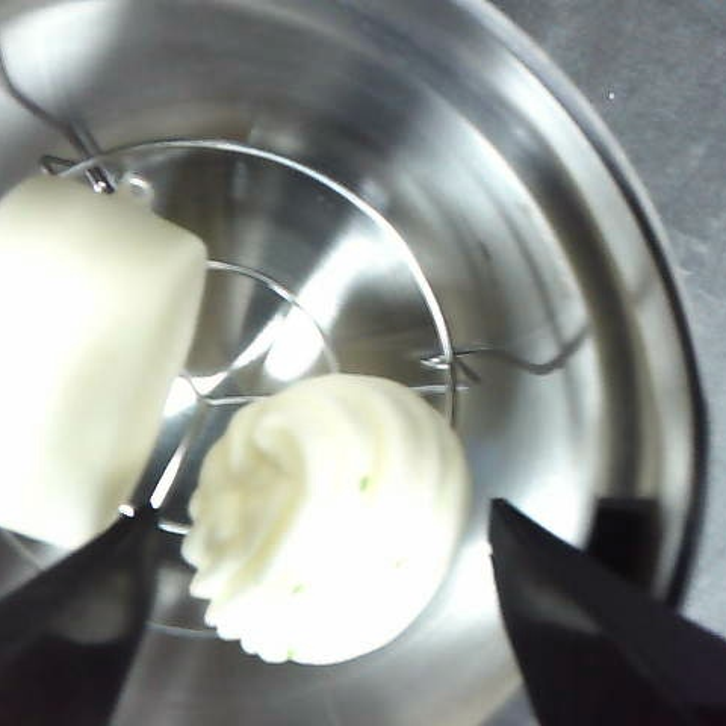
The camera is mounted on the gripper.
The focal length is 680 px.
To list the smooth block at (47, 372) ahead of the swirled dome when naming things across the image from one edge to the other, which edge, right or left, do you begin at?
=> Left
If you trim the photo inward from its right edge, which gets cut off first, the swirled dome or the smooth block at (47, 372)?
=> The swirled dome
